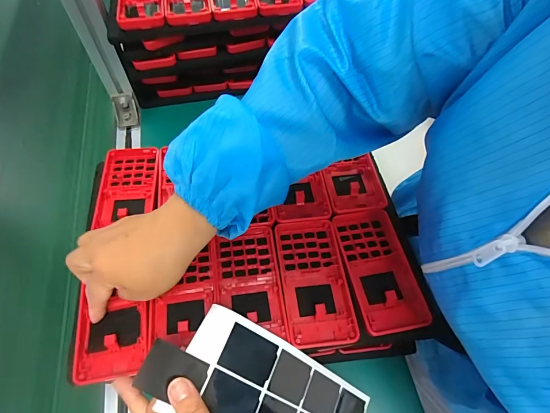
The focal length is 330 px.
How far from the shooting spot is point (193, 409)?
0.219 metres

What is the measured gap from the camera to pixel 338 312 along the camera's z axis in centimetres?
31.7

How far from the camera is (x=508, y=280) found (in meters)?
0.203

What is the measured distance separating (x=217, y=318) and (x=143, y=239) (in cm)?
8.7

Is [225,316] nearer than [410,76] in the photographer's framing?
No

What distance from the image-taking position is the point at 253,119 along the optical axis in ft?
0.811

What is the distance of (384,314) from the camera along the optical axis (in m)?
0.318

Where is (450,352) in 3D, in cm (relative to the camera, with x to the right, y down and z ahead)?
(17.2, 14.5, 33.7)

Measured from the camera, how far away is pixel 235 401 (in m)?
0.253

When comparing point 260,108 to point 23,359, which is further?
point 23,359

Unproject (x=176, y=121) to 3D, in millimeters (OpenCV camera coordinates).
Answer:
(-176, -151, 577)

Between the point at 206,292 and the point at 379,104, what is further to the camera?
the point at 206,292

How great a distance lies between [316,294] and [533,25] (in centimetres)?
25.1

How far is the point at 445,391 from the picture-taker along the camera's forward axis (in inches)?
14.01

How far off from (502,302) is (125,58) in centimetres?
51.4

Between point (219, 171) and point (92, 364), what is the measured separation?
206mm

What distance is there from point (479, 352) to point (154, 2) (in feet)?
1.792

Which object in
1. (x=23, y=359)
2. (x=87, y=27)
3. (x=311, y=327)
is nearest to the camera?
(x=311, y=327)

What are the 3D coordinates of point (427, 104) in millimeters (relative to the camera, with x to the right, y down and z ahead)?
(123, -82, 276)

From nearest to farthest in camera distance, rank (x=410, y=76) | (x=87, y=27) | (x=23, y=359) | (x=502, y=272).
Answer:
(x=502, y=272) → (x=410, y=76) → (x=87, y=27) → (x=23, y=359)

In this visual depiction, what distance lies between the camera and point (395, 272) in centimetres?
34.1

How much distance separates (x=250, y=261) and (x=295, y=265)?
0.047 meters

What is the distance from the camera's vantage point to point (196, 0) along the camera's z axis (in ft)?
1.509
